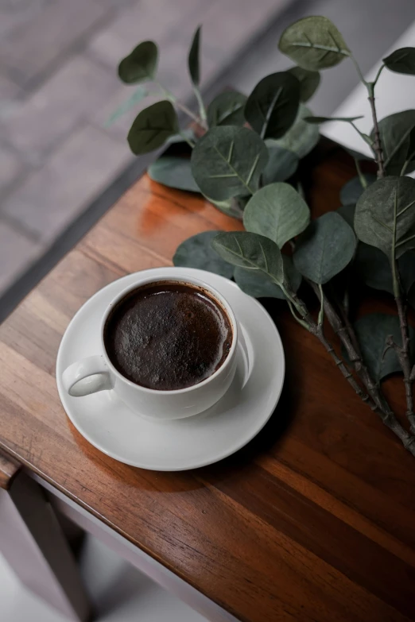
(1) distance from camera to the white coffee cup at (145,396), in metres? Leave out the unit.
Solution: 0.620
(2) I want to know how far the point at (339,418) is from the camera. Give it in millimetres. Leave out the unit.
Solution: 681
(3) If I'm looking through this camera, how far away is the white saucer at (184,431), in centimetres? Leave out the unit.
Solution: 65.0
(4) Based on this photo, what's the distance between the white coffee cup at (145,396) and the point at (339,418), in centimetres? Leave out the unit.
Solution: 14.3
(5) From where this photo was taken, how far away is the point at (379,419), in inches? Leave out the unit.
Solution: 26.7
